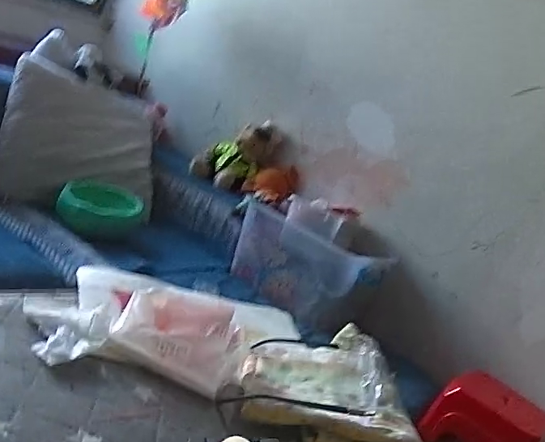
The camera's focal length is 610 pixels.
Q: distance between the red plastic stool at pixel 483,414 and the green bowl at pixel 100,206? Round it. It's about 4 ft.
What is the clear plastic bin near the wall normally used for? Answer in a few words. Storing things
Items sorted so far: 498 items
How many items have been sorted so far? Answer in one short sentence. 498 items have been sorted so far.
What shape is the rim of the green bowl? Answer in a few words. Round
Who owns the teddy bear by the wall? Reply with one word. Unknown
